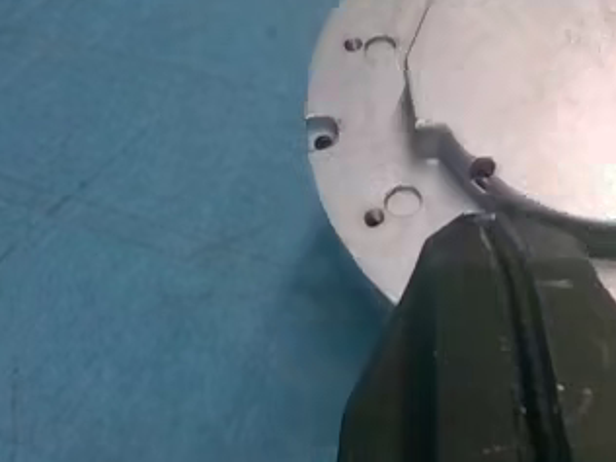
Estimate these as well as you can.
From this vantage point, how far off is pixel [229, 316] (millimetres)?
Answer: 145
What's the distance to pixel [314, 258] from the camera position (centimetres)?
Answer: 14.8
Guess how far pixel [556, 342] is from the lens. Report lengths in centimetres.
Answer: 6.7
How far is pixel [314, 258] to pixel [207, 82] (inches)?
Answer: 2.2
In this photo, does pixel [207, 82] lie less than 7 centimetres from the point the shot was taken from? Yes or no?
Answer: no
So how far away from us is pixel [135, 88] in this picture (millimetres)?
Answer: 182
